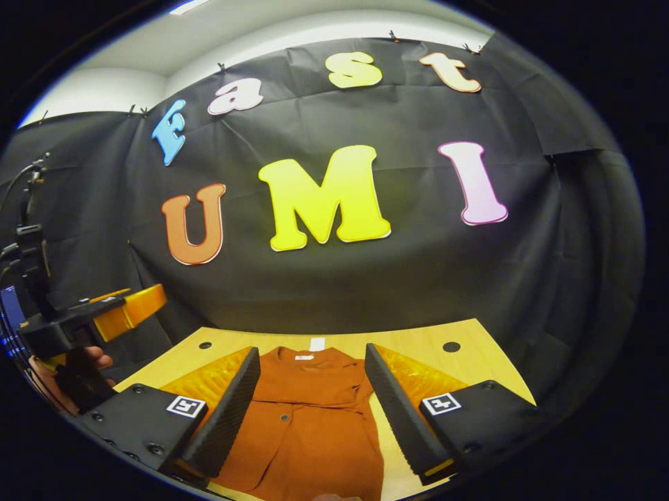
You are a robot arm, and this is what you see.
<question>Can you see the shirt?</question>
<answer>Yes</answer>
